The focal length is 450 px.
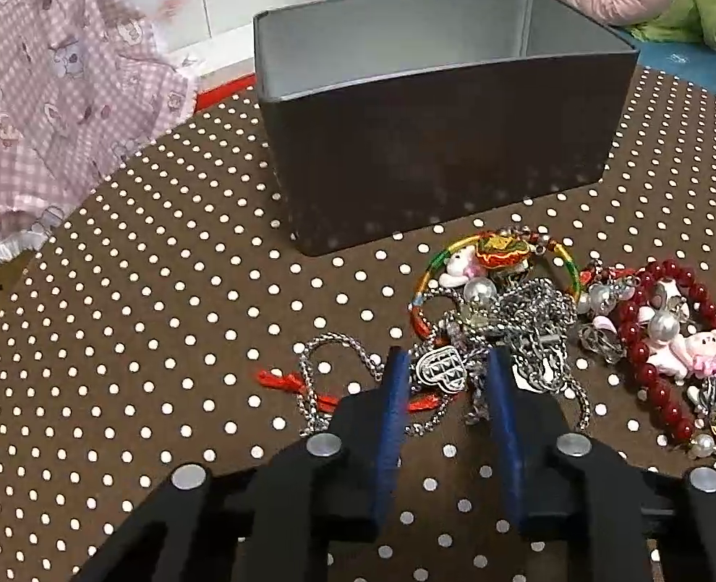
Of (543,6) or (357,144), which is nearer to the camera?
(357,144)

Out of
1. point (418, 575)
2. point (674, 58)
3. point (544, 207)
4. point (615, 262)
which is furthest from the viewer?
point (674, 58)

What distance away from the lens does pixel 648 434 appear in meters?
0.112

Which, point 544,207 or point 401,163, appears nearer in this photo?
point 401,163

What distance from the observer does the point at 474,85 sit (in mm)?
126

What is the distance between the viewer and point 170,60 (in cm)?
94.6

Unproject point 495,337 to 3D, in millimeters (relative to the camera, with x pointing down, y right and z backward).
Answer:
(15, 41, -131)

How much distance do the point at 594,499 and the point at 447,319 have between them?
0.294 ft

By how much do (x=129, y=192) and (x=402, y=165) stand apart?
154 millimetres

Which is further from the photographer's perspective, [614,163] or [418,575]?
[614,163]

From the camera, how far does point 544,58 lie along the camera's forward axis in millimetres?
121

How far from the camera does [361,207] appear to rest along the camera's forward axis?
157mm

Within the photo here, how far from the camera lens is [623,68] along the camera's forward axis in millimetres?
129

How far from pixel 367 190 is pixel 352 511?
11.0 cm

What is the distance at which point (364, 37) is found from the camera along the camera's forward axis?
0.191 meters

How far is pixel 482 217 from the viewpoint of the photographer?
0.174 metres

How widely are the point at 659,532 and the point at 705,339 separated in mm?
88

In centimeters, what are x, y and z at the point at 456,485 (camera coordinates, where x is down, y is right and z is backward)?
(5.6, 2.6, -11.6)

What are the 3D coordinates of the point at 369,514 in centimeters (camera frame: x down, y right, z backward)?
(3.7, 0.0, -6.7)

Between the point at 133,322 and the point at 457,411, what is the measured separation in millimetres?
127

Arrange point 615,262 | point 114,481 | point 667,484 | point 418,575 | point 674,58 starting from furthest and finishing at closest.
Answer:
point 674,58 > point 615,262 > point 114,481 > point 418,575 > point 667,484

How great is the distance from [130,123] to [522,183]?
100.7 cm

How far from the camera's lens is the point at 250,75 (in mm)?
1030
